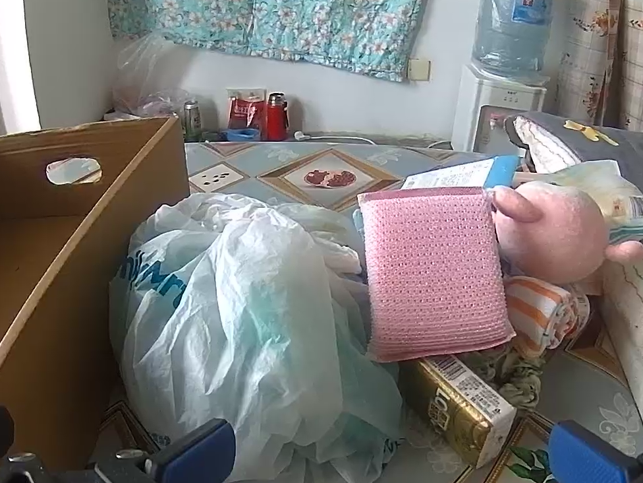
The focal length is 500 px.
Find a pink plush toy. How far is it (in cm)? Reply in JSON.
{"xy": [553, 229], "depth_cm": 32.5}
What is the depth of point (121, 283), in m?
0.302
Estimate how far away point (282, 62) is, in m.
1.740
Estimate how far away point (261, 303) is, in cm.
25.7
